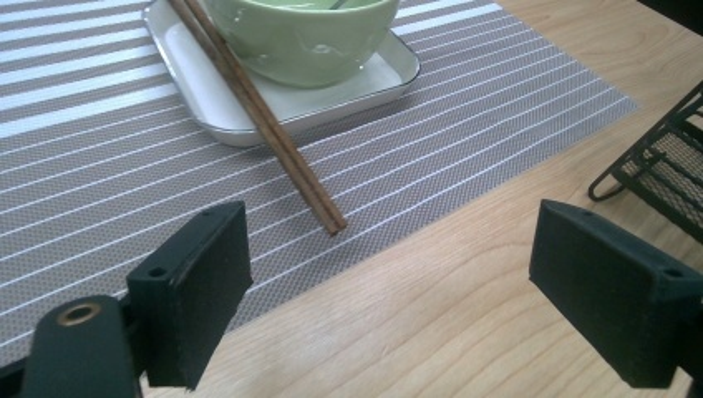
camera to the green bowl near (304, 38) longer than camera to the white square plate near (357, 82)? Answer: Nope.
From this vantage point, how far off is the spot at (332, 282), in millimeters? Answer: 168 mm.
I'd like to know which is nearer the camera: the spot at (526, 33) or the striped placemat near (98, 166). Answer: The striped placemat near (98, 166).
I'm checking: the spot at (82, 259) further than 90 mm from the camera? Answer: Yep.
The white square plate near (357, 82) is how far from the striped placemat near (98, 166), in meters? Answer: 0.162 m.
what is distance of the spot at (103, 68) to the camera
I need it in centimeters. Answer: 22.9 cm.
